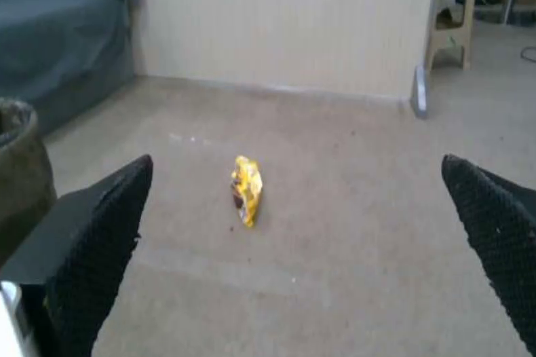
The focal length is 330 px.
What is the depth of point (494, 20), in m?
2.671
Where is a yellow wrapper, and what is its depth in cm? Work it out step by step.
Location: (245, 178)
Edges: (232, 191), (260, 191)
Span in the image = 260 − 232 = 28 px
Physical span ≈ 7.3 cm
Depth = focal length × physical span / span in the image = 330 × 7.3 / 28 = 86.0 cm
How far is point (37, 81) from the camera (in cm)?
101.0
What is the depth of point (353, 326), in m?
0.549
